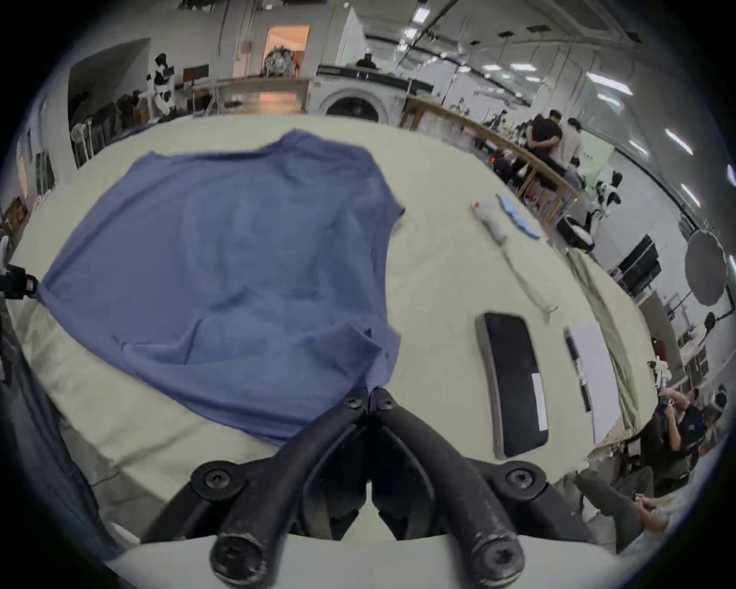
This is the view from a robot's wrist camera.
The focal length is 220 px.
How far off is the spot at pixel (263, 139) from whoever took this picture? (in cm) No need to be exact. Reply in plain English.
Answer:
It's about 44 cm away.
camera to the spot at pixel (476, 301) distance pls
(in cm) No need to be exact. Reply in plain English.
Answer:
I'd estimate 25 cm.
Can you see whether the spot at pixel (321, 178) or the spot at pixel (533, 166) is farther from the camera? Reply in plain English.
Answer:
It would be the spot at pixel (533, 166).
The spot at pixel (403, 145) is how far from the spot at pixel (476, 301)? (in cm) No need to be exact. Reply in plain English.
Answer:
Roughly 62 cm.
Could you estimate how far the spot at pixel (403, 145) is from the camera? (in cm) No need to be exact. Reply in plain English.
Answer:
61 cm or so.
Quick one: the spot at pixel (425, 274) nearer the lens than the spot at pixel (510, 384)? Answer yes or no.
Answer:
No
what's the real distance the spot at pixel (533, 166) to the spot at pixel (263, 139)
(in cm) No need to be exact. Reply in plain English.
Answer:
Around 187 cm, point to point.
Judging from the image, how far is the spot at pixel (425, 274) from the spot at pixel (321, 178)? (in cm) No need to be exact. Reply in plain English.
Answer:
23 cm
